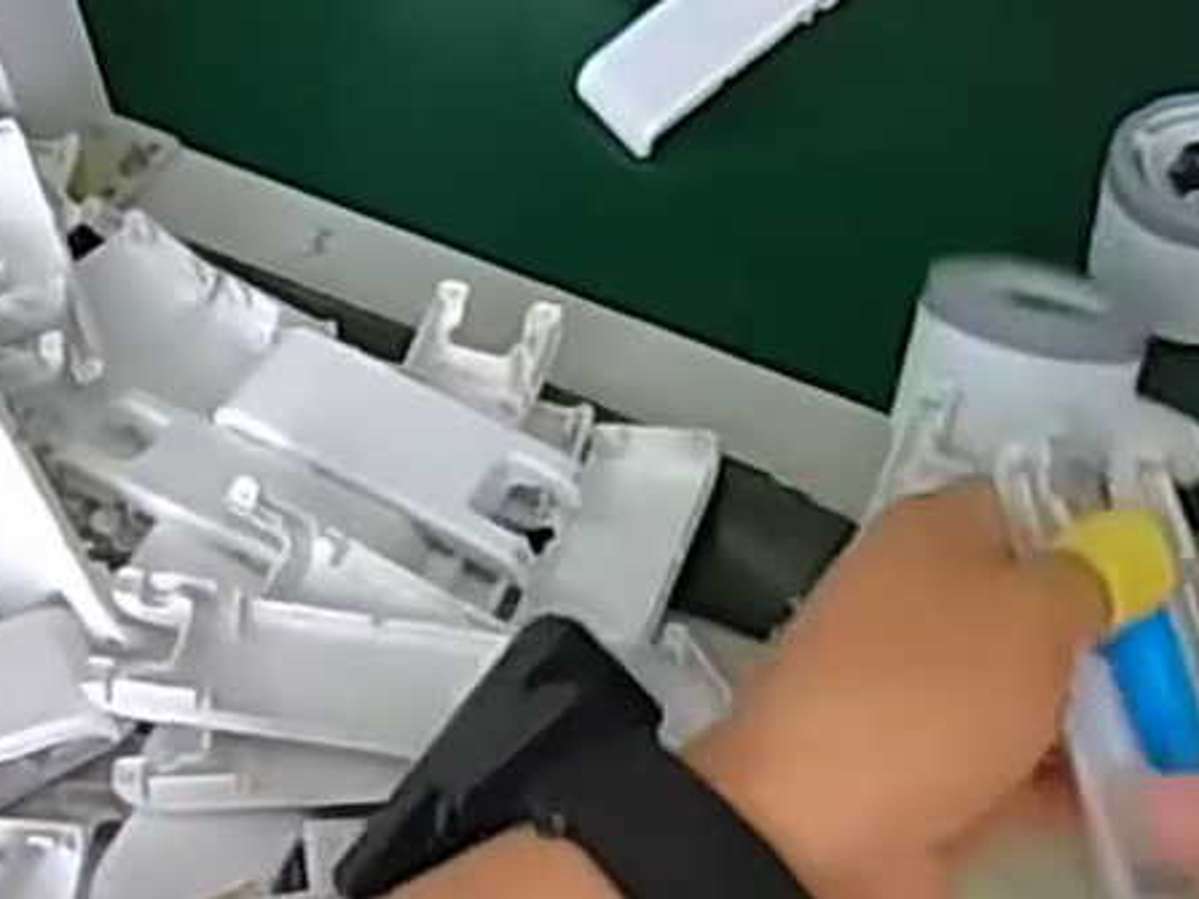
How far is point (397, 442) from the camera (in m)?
0.531
